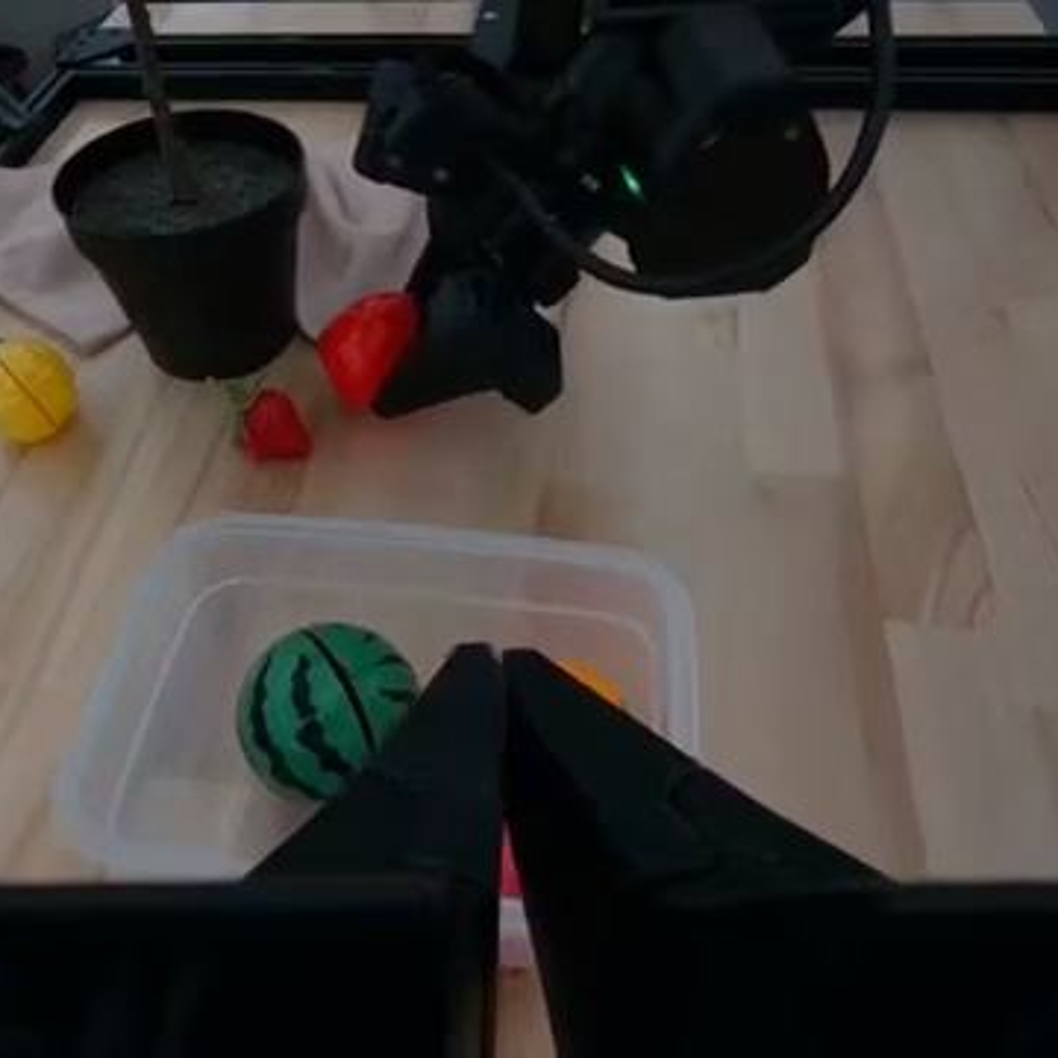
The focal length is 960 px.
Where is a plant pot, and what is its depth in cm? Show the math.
Position in the image: (204, 280)
Edge pixels: (77, 245), (295, 245)
Apparent size = 295 - 77 = 218 px
True size ≈ 10.0 cm
Distance from the camera = focal length * true size / apparent size = 960 * 10.0 / 218 = 44.0 cm
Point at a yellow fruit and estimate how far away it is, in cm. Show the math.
Position in the image: (27, 380)
Edge pixels: (24, 339), (24, 445)
Apparent size = 445 - 339 = 106 px
True size ≈ 5.1 cm
Distance from the camera = focal length * true size / apparent size = 960 * 5.1 / 106 = 46.2 cm
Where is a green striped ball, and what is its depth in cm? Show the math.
Position in the image: (327, 695)
Edge pixels: (258, 773), (377, 635)
Apparent size = sqrt((377 - 258)^2 + (773 - 635)^2) = 182 px
True size ≈ 5.9 cm
Distance from the camera = focal length * true size / apparent size = 960 * 5.9 / 182 = 31.1 cm
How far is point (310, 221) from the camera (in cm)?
54.4
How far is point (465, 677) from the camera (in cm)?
9.6
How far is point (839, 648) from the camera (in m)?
0.374
